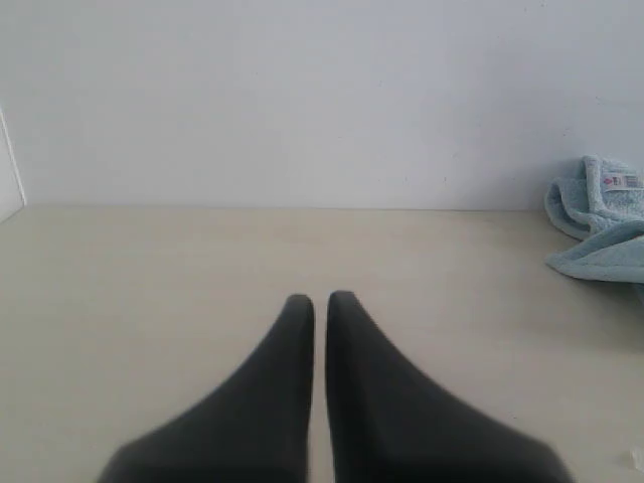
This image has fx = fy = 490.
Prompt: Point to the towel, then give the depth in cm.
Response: (599, 226), 52.7 cm

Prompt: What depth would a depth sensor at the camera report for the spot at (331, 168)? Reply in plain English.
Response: Roughly 62.3 cm.

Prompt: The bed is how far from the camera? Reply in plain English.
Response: No bed in view, so I can't say.

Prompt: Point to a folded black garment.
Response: I can't answer that: there isn't a folded black garment in the photo.

